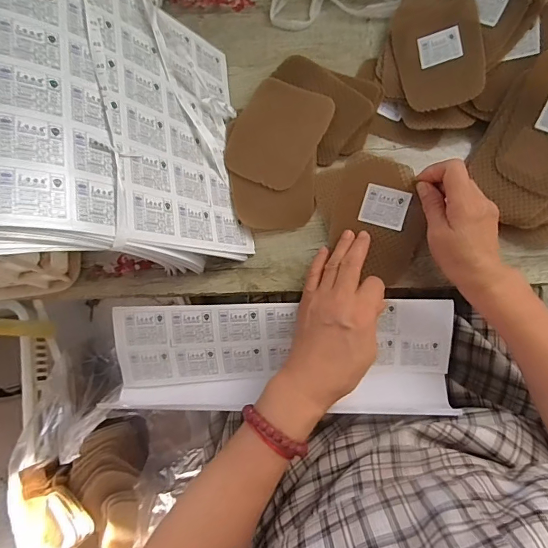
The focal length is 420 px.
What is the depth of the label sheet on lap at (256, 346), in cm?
41.7
